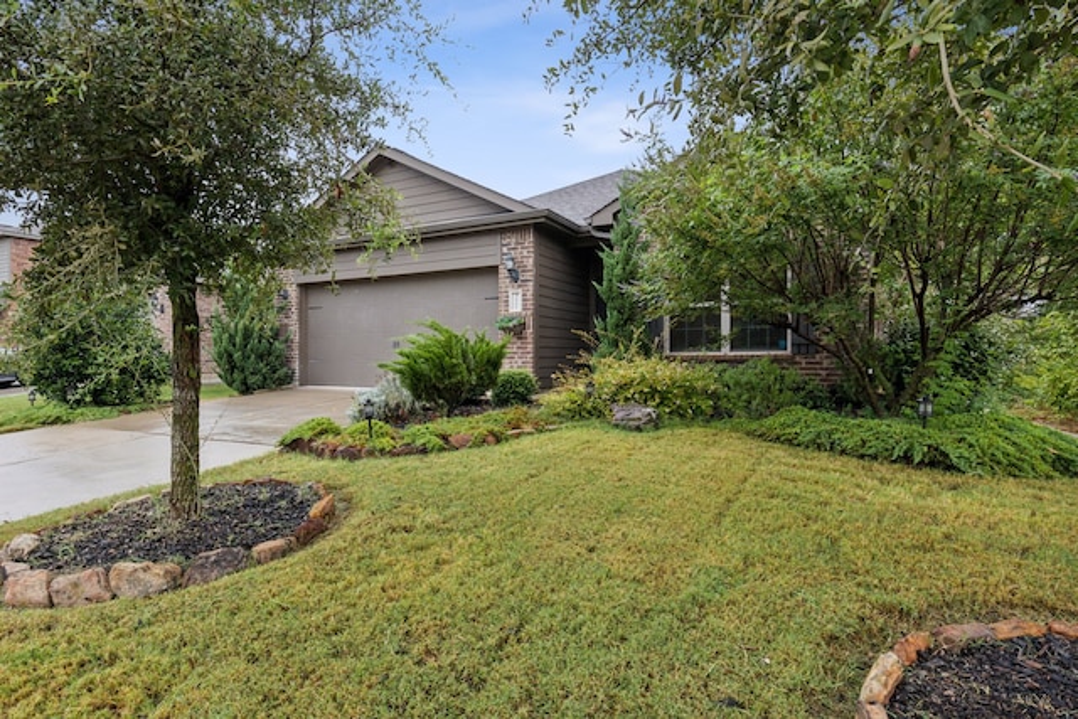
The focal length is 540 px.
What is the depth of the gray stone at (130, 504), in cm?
328.7
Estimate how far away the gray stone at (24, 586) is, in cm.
224.6
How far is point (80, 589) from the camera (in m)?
2.26
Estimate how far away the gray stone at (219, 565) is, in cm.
243.6
